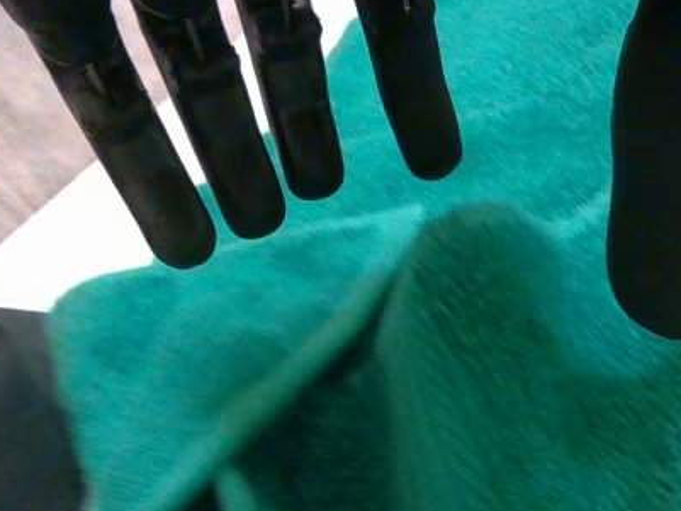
Query: Measure the straight-line distance from point <111, 201> to point <5, 36>. Measure in centimetres.
Result: Estimated: 19.8 cm.
Query: Measure the straight-line distance from point <85, 189> to point <333, 7>. Measure in centimetres.
Result: Estimated: 26.0 cm.
Query: Measure the straight-line distance from point <5, 38> to point <95, 194>. Measure in centimetres.
Result: Estimated: 16.4 cm.
Query: Is the distance from the camera to point <111, 201> smaller than the distance from the camera to point <5, 38>?
Result: yes
Query: Need depth of point <38, 449> from the camera. Measure in centimetres.
Result: 20.5 cm, roughly.
Query: What's the depth of point <333, 7> in this frame in centimetres?
Result: Somewhere near 59.1 cm.
